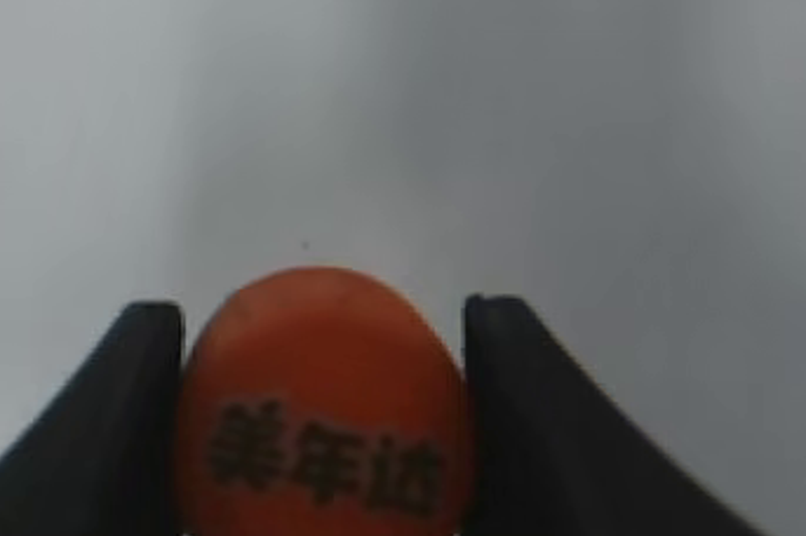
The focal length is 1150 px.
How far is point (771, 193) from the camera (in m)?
0.145
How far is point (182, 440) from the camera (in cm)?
10.3
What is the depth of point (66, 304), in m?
0.152
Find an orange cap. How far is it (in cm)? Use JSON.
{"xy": [325, 454], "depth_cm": 9.7}
